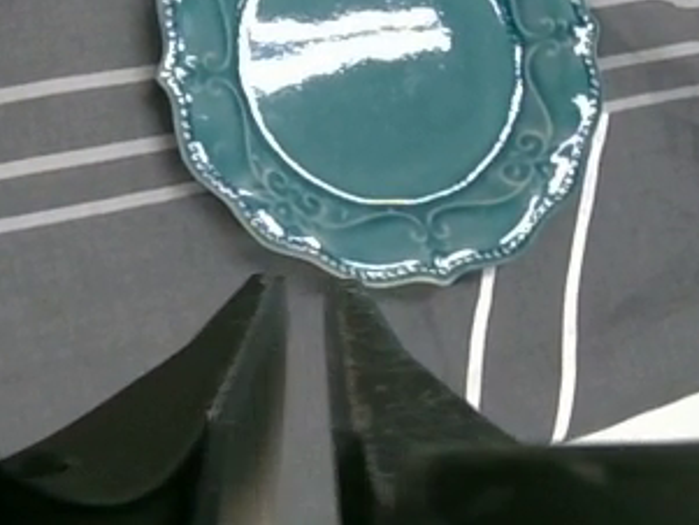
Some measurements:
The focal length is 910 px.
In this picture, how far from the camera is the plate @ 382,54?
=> Looking through the camera, the plate @ 382,54 is about 40.3 cm away.
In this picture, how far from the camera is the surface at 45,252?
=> Looking through the camera, the surface at 45,252 is about 36.0 cm away.
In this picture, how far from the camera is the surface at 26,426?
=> Looking through the camera, the surface at 26,426 is about 35.6 cm away.
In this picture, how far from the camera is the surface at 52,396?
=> Looking through the camera, the surface at 52,396 is about 35.9 cm away.
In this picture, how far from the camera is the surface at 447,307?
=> Looking through the camera, the surface at 447,307 is about 41.2 cm away.
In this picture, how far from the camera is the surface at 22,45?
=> Looking through the camera, the surface at 22,45 is about 36.0 cm away.
